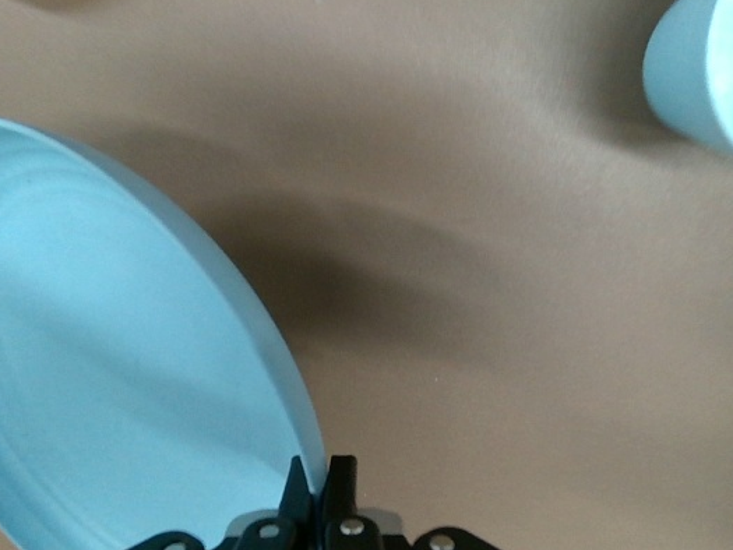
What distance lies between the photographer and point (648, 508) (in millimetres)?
261

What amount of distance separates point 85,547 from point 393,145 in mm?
197

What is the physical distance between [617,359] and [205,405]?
0.589ft

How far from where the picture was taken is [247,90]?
0.771 ft

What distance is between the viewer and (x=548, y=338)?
24.5 cm

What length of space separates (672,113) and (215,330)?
0.172 metres

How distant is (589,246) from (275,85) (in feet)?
0.496

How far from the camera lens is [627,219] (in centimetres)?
22.6

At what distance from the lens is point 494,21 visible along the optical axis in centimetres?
21.3

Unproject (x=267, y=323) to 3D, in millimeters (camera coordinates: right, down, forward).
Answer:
(-25, 12, 134)

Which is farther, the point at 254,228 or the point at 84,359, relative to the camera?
the point at 254,228

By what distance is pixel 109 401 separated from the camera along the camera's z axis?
0.181 metres

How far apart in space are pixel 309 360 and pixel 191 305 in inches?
4.77

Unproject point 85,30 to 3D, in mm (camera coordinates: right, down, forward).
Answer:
(-125, -109, 239)

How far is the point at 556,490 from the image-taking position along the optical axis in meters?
0.266

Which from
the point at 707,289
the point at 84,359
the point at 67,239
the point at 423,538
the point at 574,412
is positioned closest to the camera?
the point at 423,538

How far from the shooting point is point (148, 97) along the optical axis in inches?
9.55

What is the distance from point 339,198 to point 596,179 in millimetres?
108

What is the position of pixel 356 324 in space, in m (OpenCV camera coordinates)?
(-0.005, 0.024, 0.258)

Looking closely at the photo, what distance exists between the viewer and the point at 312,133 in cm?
23.6

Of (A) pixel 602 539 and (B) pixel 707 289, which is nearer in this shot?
(B) pixel 707 289

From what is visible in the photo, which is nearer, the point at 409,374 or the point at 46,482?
the point at 46,482

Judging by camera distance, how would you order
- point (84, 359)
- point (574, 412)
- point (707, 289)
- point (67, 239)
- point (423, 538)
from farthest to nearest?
point (574, 412) → point (707, 289) → point (84, 359) → point (67, 239) → point (423, 538)
